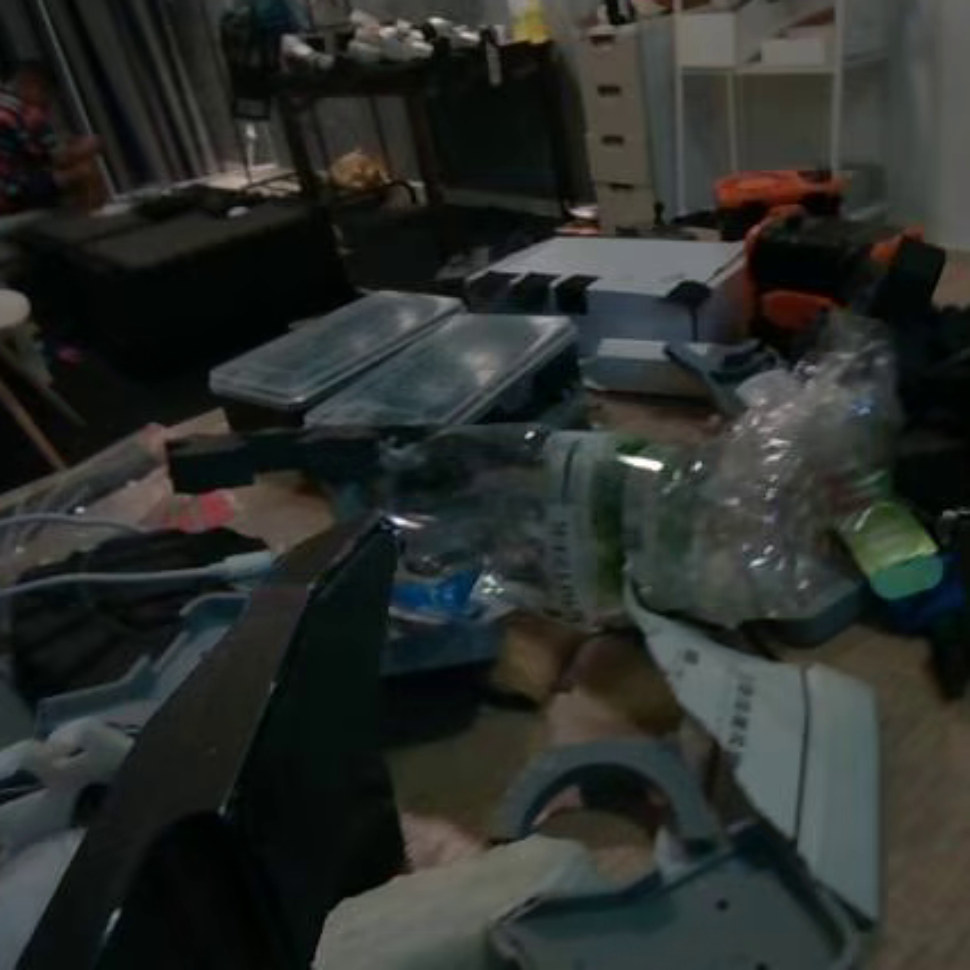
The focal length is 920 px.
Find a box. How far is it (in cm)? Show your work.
Pixel: (266, 389)
Edges: (226, 410), (453, 300)
Span in the image = √((453 − 226)² + (410 − 300)²) = 252 px
Actual span ≈ 15.9 cm
Depth = focal length × actual span / span in the image = 920 × 15.9 / 252 = 58.0 cm
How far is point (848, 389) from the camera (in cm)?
36.8
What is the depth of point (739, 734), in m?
0.268
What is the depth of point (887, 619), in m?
0.348
